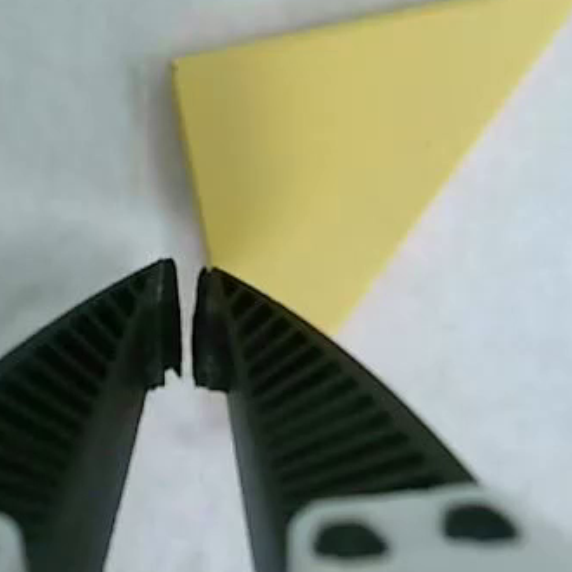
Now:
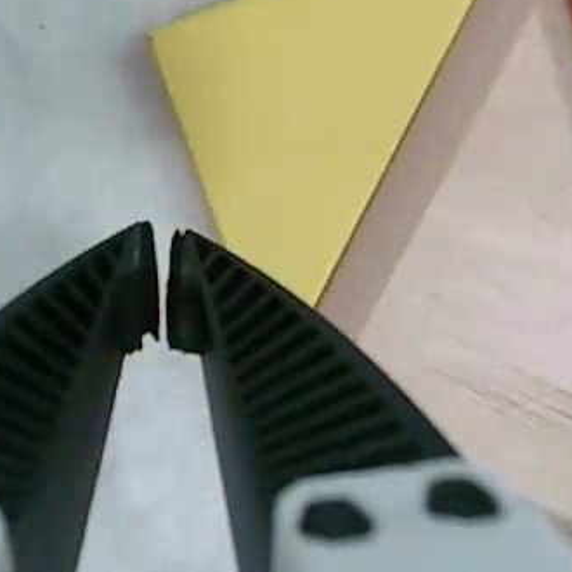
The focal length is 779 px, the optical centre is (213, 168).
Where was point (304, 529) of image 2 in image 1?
on the gripper
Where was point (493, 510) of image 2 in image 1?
on the gripper
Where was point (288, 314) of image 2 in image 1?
on the gripper
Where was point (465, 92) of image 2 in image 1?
out of view
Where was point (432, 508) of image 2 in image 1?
on the gripper
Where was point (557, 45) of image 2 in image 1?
out of view
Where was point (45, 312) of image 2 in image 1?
on the gripper
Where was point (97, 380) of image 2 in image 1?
on the gripper
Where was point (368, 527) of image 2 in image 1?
on the gripper
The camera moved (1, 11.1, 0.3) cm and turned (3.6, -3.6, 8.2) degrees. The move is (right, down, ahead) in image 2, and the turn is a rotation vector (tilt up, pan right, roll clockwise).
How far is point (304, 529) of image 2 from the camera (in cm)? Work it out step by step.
Match in image 1: it moves with the camera, so can't triangulate
Estimated depth ≈ 7.5 cm
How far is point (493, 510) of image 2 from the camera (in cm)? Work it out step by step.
Match in image 1: it moves with the camera, so can't triangulate
Estimated depth ≈ 7.7 cm
